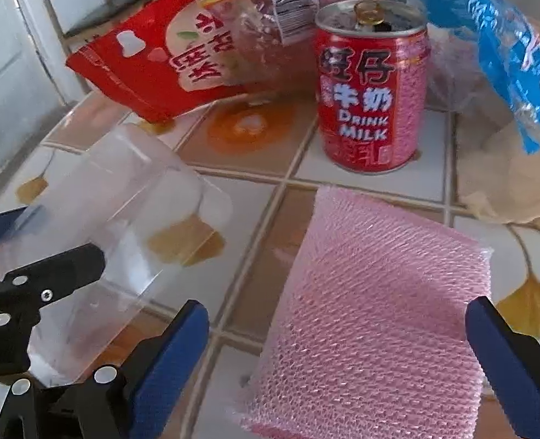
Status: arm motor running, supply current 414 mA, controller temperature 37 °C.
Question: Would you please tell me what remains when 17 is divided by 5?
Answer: A remainder of 2.

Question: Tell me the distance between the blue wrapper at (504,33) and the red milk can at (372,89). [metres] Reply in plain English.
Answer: Roughly 0.074 meters in a straight line.

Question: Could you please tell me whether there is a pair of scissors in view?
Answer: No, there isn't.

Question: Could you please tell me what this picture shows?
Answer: It shows a robot gripper's dark fingers over a tiled surface with a pink textured cloth or sponge, a red drink can, a clear plastic container and some crumpled packaging.

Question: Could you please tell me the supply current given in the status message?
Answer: The supply current is 414 mA.

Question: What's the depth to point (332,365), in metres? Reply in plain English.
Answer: That's 0.105 meters.

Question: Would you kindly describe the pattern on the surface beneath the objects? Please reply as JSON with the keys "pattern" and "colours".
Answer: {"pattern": "square tiles", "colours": ["white", "brown"]}

